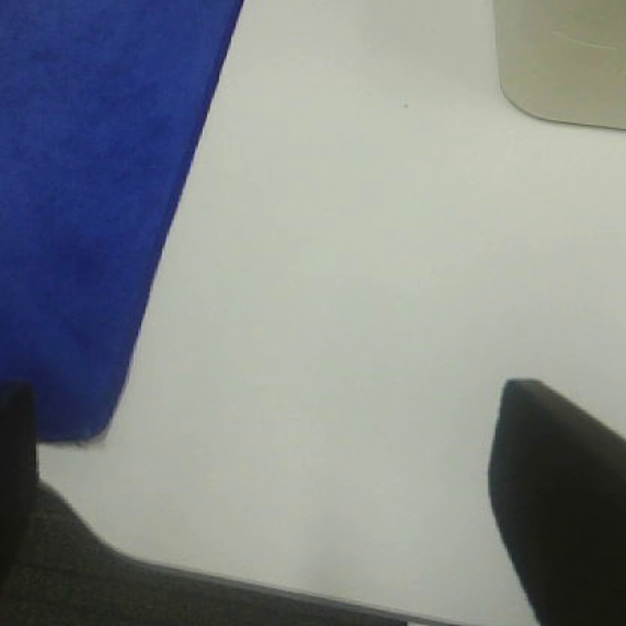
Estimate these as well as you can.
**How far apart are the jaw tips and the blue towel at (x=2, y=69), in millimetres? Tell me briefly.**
The blue towel at (x=2, y=69) sits 389 millimetres from the gripper's fingertips.

